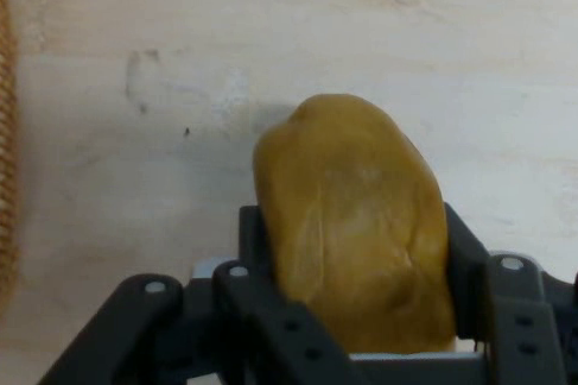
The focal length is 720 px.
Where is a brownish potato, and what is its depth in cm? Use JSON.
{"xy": [350, 196], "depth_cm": 16.1}
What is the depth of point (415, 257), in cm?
15.6
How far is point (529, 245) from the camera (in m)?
0.223
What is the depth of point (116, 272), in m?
0.232
